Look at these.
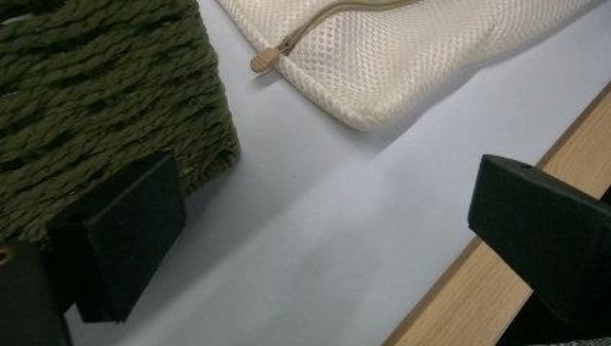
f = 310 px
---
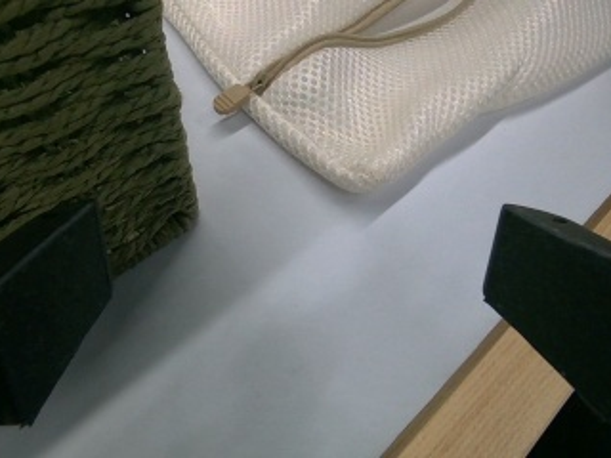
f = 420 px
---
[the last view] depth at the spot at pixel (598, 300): 2.8 inches.
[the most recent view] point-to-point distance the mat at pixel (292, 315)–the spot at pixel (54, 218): 3.3 inches.
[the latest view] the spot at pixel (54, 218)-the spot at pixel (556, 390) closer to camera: The spot at pixel (54, 218).
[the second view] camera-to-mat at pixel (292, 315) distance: 5.5 inches.
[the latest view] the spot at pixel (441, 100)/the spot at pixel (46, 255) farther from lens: The spot at pixel (441, 100).
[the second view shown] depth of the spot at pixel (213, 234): 6.0 inches.
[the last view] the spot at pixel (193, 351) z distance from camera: 5.1 inches.
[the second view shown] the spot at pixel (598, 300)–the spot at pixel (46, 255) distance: 3.6 inches.
